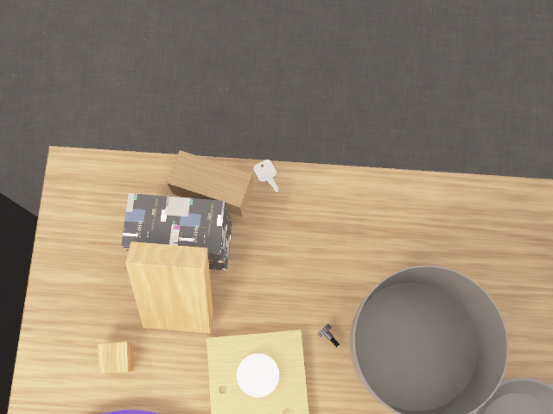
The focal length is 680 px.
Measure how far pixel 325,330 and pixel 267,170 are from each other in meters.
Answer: 0.225 m.
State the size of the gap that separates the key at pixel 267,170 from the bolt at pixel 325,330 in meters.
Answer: 0.184 m.
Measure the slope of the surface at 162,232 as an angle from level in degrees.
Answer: 0 deg.
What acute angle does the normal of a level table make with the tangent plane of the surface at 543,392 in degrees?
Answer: 30 deg.
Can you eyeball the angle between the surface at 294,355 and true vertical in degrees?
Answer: 90 deg.
